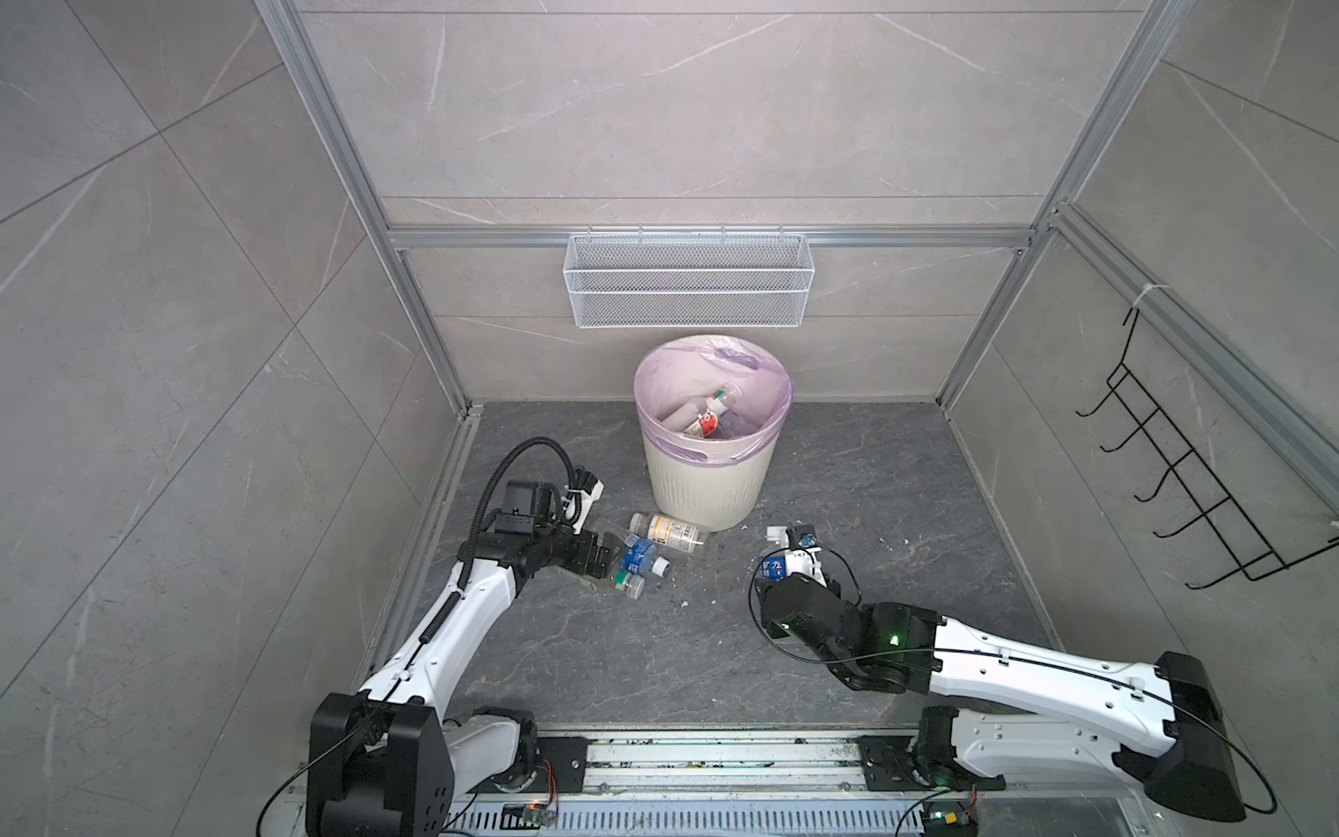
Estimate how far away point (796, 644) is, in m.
0.87
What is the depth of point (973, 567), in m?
0.96
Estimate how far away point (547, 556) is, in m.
0.70
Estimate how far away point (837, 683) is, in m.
0.83
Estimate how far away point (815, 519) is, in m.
1.02
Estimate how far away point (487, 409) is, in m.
1.23
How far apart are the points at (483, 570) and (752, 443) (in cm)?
42.4
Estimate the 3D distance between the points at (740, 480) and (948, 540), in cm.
45.8
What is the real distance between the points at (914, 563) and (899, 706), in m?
0.27
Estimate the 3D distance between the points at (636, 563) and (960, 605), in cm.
58.8
